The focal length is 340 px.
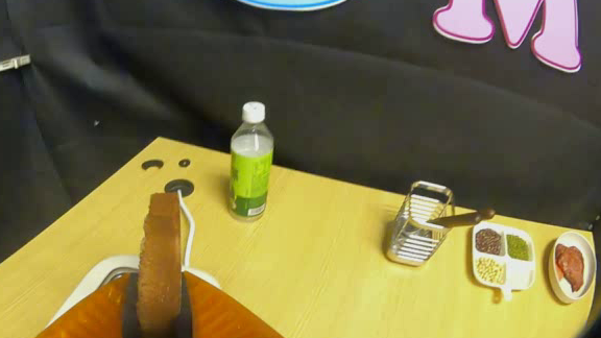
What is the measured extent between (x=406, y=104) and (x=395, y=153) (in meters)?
0.113

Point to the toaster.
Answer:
(112, 274)

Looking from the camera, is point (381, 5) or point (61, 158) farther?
point (61, 158)

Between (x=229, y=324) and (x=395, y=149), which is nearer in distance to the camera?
(x=229, y=324)

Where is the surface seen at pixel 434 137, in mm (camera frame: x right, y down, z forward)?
(265, -60, 622)

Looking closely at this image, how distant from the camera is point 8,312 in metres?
0.300

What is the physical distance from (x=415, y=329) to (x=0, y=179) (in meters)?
0.891

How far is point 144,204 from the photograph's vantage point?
1.766 feet

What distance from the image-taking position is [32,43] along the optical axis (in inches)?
22.01

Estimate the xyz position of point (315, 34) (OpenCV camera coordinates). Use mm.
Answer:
(42, -256, 551)

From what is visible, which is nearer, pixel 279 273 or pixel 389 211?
pixel 279 273

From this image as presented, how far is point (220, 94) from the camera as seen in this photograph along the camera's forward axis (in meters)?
0.657

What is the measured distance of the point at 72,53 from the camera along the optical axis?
616 mm

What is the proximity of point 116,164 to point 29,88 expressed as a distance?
0.336 metres

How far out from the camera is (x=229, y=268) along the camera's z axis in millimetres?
462

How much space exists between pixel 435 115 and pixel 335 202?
260 mm

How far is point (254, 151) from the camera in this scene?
0.476 meters

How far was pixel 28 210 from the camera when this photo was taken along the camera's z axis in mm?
658
